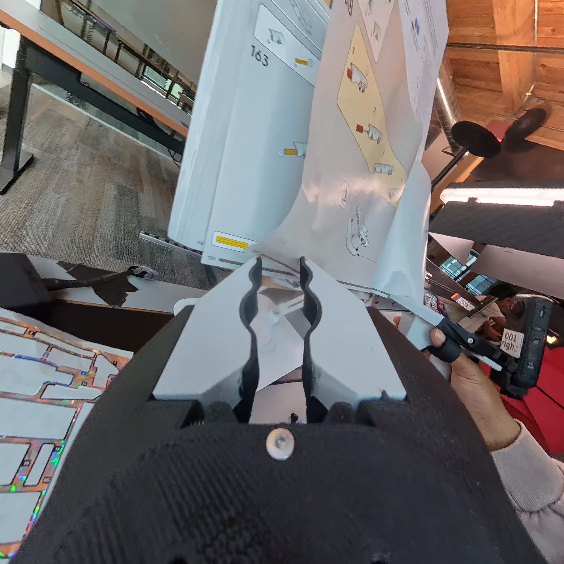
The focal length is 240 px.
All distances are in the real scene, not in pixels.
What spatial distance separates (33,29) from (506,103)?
4887 millimetres

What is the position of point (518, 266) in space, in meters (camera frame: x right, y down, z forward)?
(0.516, -0.034, 0.516)

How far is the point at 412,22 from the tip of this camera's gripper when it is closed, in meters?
0.351

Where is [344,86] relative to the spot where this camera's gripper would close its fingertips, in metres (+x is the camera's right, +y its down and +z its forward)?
(0.045, -0.125, 0.017)

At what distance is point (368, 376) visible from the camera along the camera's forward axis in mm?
68

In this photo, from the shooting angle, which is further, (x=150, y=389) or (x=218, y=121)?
(x=218, y=121)

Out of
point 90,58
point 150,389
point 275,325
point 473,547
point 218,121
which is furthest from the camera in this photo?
point 90,58

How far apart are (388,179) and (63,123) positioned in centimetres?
302.0

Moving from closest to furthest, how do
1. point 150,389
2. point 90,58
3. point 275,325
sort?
point 150,389 → point 275,325 → point 90,58

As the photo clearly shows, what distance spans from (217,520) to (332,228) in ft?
0.611

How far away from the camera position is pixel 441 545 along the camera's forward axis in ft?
0.125

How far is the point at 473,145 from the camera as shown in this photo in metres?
1.914

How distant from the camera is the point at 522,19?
7.972 ft

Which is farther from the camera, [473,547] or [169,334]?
[169,334]

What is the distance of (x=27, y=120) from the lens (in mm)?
1774

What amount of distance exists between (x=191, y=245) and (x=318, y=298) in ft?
0.352

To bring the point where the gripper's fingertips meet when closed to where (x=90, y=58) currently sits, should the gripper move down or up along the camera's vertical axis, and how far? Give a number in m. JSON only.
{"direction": "up", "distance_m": 0.973}

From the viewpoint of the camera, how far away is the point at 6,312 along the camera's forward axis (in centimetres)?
19.0

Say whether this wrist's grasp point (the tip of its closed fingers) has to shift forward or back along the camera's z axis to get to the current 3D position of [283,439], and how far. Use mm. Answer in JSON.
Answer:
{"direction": "back", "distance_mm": 101}

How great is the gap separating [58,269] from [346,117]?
0.338 metres

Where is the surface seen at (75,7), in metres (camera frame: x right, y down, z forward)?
(-2.337, -3.116, 2.683)

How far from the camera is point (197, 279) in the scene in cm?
157.2

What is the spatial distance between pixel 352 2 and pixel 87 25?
4594 millimetres

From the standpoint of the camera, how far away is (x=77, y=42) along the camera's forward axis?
1150 mm

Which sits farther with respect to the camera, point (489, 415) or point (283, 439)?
point (489, 415)

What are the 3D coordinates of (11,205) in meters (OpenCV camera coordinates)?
(-1.308, -0.371, 1.142)

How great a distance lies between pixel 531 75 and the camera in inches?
116.43
